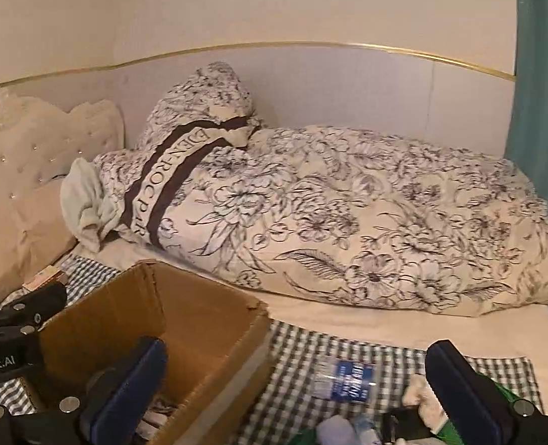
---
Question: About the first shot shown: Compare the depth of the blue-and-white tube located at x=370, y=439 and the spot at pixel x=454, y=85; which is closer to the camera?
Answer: The blue-and-white tube located at x=370, y=439

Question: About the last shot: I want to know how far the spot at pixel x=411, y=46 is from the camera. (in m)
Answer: 0.967 metres

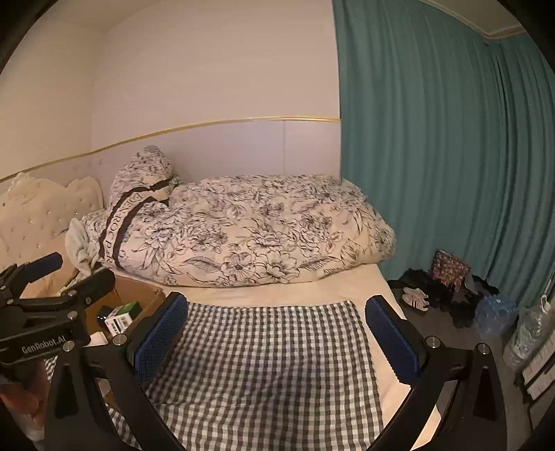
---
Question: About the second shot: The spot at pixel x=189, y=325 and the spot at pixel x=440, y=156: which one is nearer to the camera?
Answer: The spot at pixel x=189, y=325

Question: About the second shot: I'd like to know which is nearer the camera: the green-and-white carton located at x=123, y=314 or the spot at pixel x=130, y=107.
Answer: The green-and-white carton located at x=123, y=314

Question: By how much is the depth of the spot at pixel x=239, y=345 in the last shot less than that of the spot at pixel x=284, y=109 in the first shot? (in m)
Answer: 0.837 metres

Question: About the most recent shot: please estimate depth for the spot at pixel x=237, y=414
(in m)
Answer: 0.279 metres

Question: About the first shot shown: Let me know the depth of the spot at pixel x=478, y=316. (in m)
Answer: 0.511 metres

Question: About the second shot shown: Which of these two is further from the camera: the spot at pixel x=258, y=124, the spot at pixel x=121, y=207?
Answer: The spot at pixel x=258, y=124

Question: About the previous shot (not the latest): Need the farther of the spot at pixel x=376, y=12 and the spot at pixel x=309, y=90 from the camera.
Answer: The spot at pixel x=309, y=90

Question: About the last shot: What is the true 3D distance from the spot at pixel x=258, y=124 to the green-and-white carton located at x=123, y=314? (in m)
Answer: 1.173 metres

